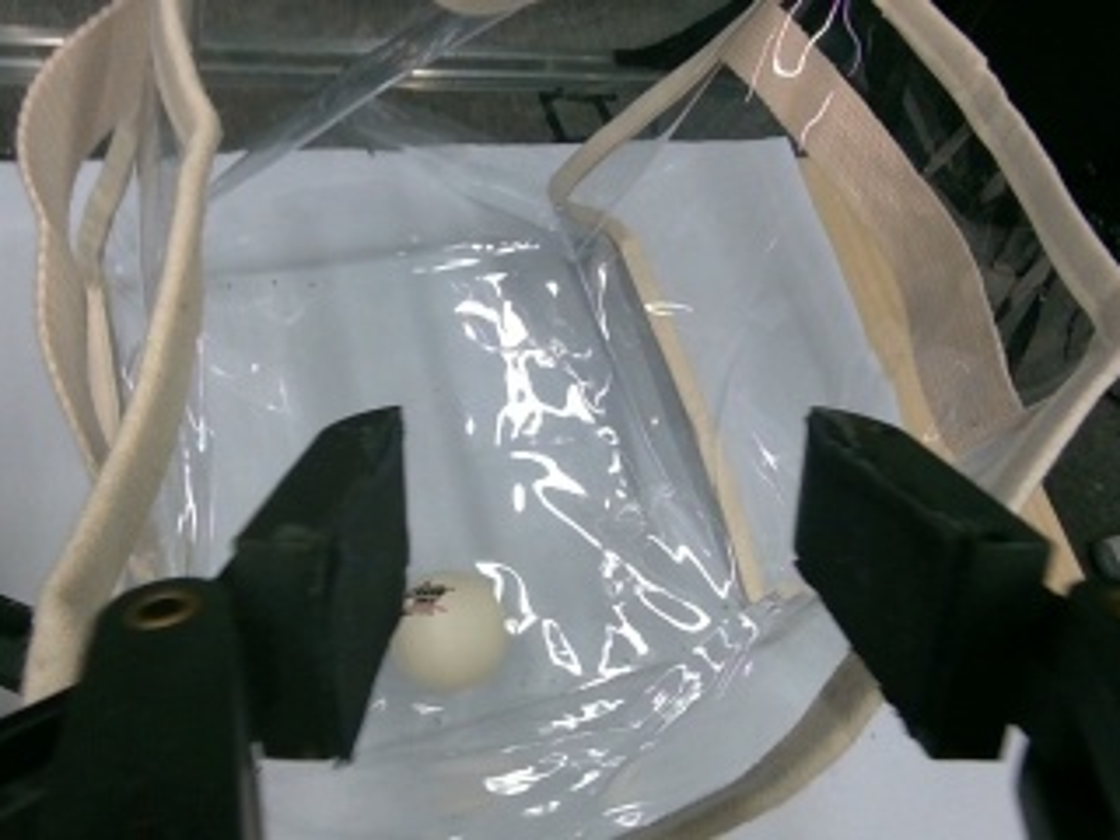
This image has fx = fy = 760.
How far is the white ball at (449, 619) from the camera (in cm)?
27.5
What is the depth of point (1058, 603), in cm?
6.7
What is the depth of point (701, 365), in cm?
37.5
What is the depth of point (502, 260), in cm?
36.5
